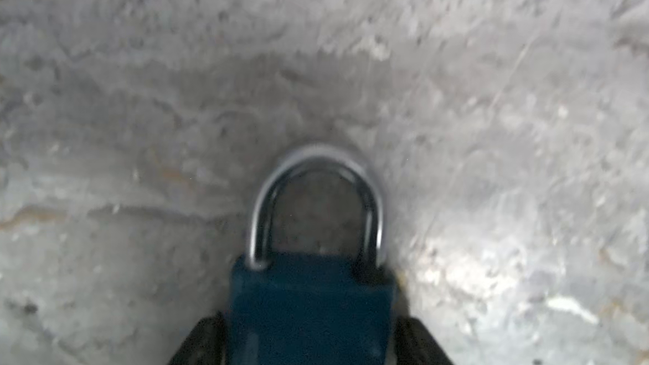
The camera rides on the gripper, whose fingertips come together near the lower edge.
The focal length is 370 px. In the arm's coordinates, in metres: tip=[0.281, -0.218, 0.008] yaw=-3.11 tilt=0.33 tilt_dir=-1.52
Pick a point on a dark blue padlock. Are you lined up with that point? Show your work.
Dark blue padlock: at (302, 357)
Going straight down, the gripper lands at: (309, 348)
Gap right in the image ≈ -0.001 m
Gap up in the image ≈ 0.005 m (as if seen from straight overhead; perspective puts the point's pixel below the landing spot)
Image right, in the arm's axes = (cos(yaw), sin(yaw)) = (cos(-3.11), sin(-3.11)) = (-1.000, -0.032)
Image up, in the arm's axes = (-sin(yaw), cos(yaw)) = (0.032, -1.000)
Move = gap right × image right + gap up × image up = -0.001 × (-1.000, -0.032) + 0.005 × (0.032, -1.000) = (0.001, -0.005) m
Target = tip + move = (0.281, -0.218) + (0.001, -0.005) = (0.282, -0.223) m
Distance to move = √(0.001² + (-0.005)²) = 0.005 m
Lined up (within 0.02 m)? 0.005 < 0.02, so yes
